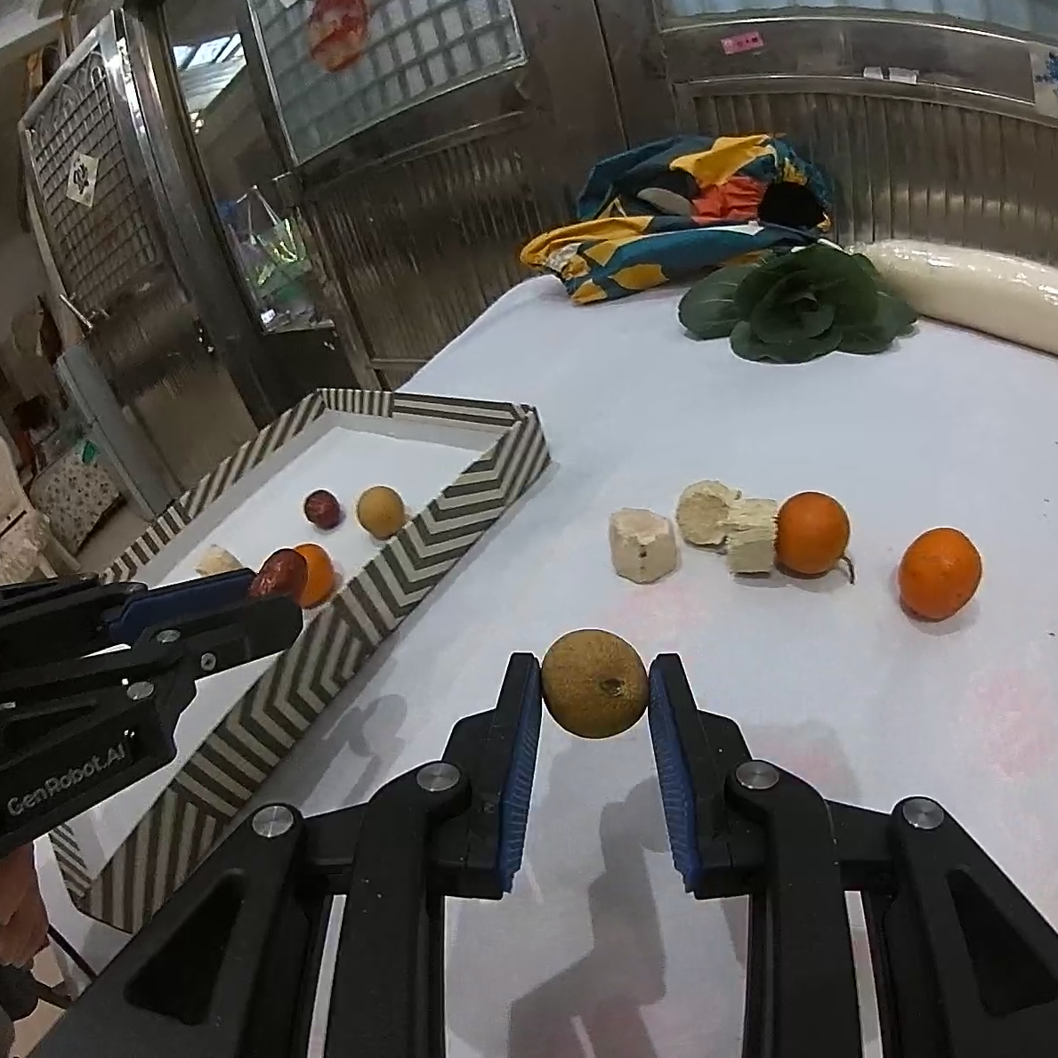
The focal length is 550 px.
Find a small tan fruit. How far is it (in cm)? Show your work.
Location: (591, 674)
Opposite edges: (594, 629), (594, 738)
Apparent size = 738 − 629 = 109 px
Actual size ≈ 2.4 cm
Distance from the camera = focal length × actual size / apparent size = 550 × 2.4 / 109 = 12.1 cm
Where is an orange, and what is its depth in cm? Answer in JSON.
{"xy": [942, 569], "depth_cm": 16.3}
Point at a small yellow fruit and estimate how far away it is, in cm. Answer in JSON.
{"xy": [379, 505], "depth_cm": 26.9}
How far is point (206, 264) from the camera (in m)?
1.359
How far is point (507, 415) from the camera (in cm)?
30.0
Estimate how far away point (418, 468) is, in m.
0.327
